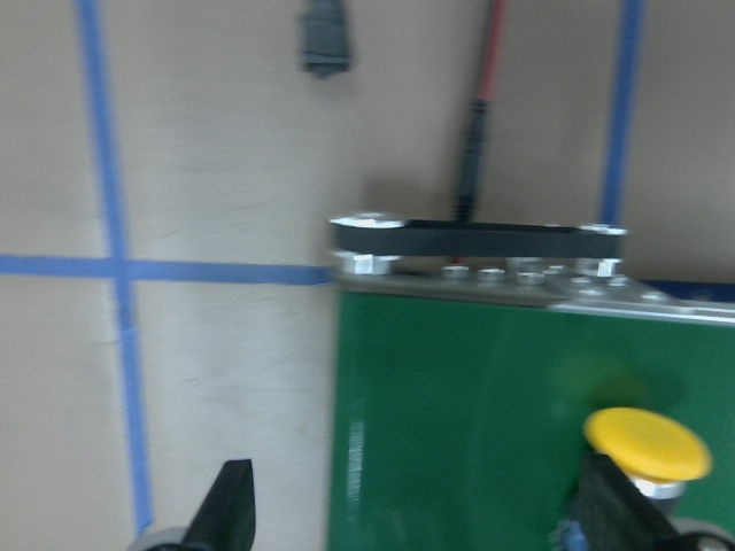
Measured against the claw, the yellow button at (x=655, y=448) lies right.
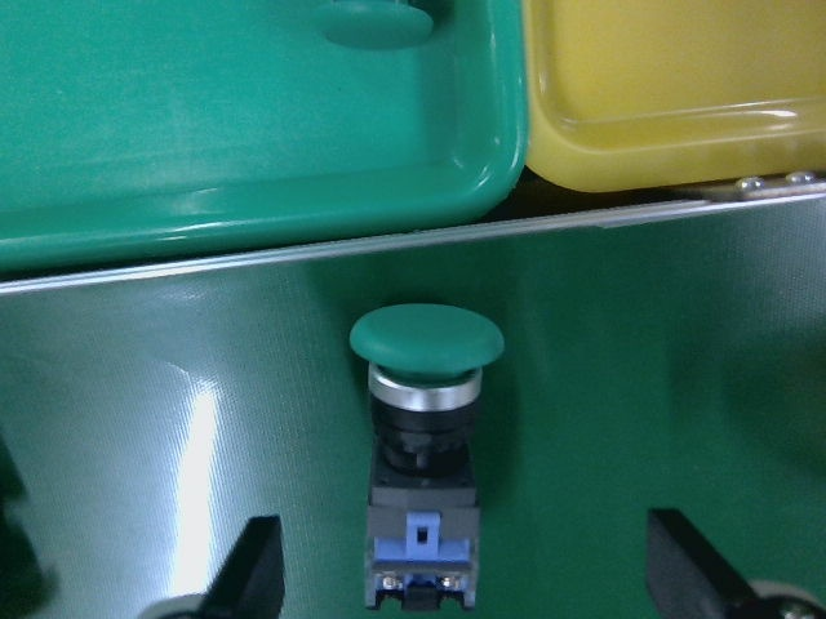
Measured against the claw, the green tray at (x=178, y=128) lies left.
